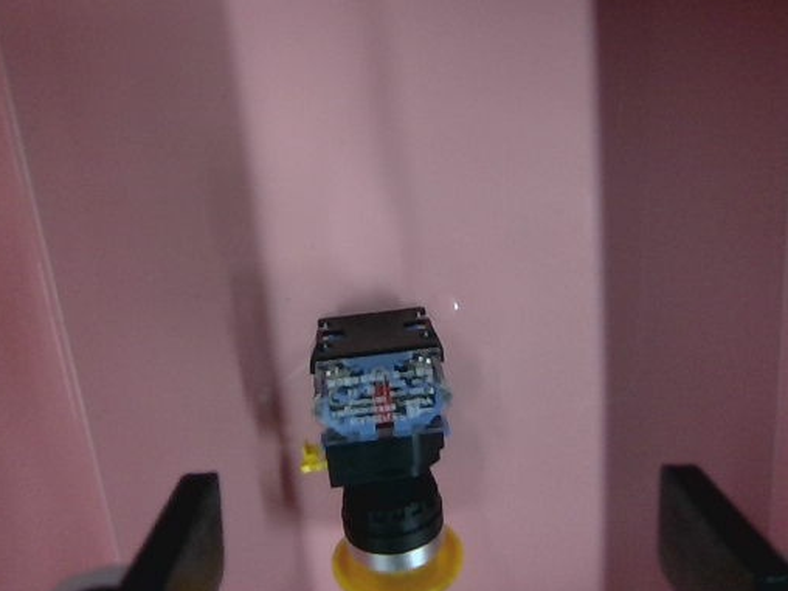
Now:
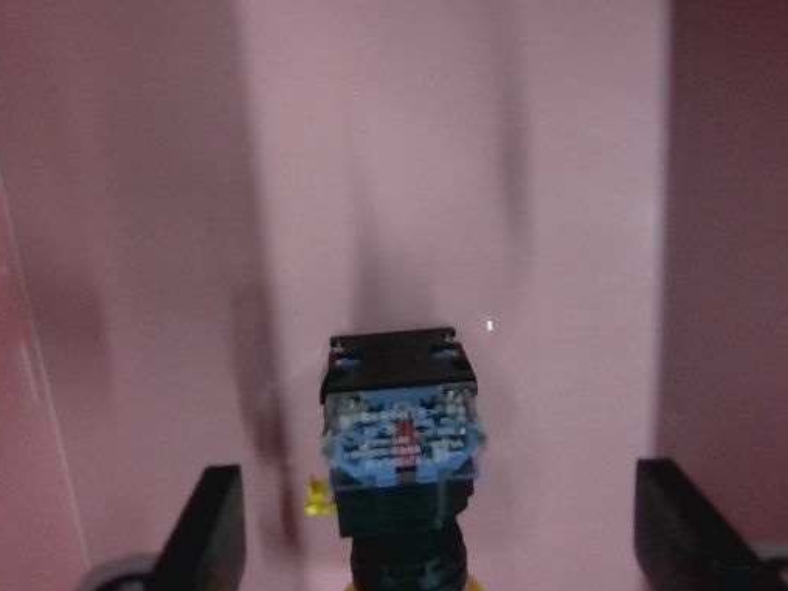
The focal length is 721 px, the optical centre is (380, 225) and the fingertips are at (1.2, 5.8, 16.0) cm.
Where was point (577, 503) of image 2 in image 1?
[539, 462]
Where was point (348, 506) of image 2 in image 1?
[337, 459]
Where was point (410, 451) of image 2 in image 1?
[388, 409]
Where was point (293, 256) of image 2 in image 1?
[284, 250]
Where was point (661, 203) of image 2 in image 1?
[597, 193]
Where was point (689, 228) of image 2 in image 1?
[622, 216]
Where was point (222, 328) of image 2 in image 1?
[224, 314]
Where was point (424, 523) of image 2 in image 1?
[402, 472]
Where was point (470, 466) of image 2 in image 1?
[439, 420]
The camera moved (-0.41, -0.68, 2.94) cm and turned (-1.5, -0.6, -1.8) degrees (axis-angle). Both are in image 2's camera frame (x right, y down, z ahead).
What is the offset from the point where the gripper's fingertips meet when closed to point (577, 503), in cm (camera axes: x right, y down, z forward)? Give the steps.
Match in image 1: (539, 462)
Lens distortion: small
Without the rotation = (539, 462) rotated by (1.5, 0.6, 1.8) degrees = (538, 447)
Disparity in y = 447 − 503 = -56 px
Pixels from centre = 447 − 225 = 222 px
Depth = (focal length × move down − pixels from centre × move ahead) ÷ disparity = (721 × (-0.68) − 222 × 2.94) ÷ (-56) = (-490.28 − 652.68) ÷ (-56) = -1142.96 ÷ (-56) = 20.4 cm
Right of the camera = (x − centre x) × depth ÷ focal length = (577 − 380) × 20.4 ÷ 721 = 5.6 cm
Down from the camera = (y − centre y) × depth ÷ focal length = (503 − 225) × 20.4 ÷ 721 = 7.9 cm
From the fingertips = (right, down, depth) − fingertips = (5.6, 7.9, 20.4) − (1.2, 5.8, 16.0) = (4.4, 2.1, 4.4) cm
Is that point where the fingertips would close? no
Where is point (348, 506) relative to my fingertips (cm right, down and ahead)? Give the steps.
Match in image 1: (337, 459)
Lens distortion: small
Without the rotation = (337, 459) rotated by (1.5, 0.6, 1.8) degrees = (338, 437)
Disparity in y = 437 − 506 = -69 px
Pixels from centre = 437 − 225 = 212 px
Depth = (focal length × move down − pixels from centre × move ahead) ÷ disparity = (721 × (-0.68) − 212 × 2.94) ÷ (-69) = (-490.28 − 623.28) ÷ (-69) = -1113.56 ÷ (-69) = 16.1 cm
Right of the camera = (x − centre x) × depth ÷ focal length = (348 − 380) × 16.1 ÷ 721 = -0.7 cm
Down from the camera = (y − centre y) × depth ÷ focal length = (506 − 225) × 16.1 ÷ 721 = 6.3 cm
From the fingertips = (right, down, depth) − fingertips = (-0.7, 6.3, 16.1) − (1.2, 5.8, 16.0) = (-1.9, 0.5, 0.1) cm
Is that point where the fingertips would close? yes
